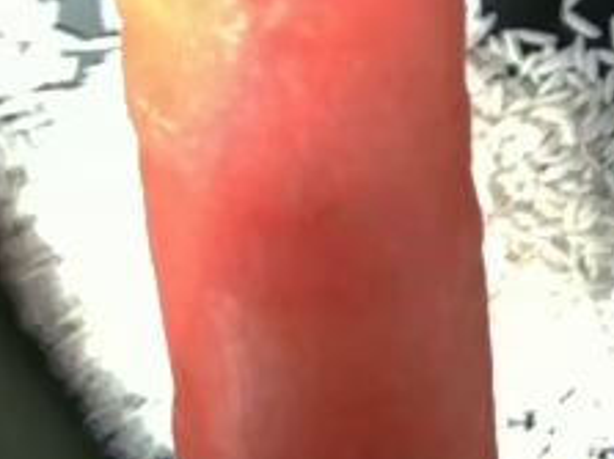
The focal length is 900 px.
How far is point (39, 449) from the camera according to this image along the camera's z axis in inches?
6.95

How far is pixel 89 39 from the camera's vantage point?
13.9cm

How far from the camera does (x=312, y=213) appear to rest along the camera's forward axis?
2.76 inches

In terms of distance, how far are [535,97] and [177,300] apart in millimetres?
84

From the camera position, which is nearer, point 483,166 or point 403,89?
point 403,89

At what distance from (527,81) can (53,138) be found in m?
0.078

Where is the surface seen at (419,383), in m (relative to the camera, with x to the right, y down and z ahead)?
(0.009, 0.013, 0.075)

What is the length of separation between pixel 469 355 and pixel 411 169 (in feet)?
0.060

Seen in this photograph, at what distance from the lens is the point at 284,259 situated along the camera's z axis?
0.071 m

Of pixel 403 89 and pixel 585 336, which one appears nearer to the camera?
pixel 403 89

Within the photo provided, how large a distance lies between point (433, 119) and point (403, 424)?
0.025 m

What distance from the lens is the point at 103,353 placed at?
0.177 m

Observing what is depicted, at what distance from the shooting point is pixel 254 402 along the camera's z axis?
0.074 m

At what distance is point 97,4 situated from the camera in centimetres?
13.6

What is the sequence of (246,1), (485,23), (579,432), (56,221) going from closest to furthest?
(246,1) → (485,23) → (56,221) → (579,432)

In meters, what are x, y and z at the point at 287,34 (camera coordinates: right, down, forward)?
(-0.001, -0.015, 0.067)

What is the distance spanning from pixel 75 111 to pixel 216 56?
84 mm

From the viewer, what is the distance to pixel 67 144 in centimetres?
15.0

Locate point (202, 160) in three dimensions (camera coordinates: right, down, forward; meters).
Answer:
(-0.008, -0.005, 0.071)

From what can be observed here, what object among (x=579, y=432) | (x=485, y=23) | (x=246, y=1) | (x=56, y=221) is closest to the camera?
(x=246, y=1)

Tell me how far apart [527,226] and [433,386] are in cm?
8.5

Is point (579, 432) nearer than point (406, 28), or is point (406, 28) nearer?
point (406, 28)

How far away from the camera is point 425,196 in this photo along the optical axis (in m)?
0.073
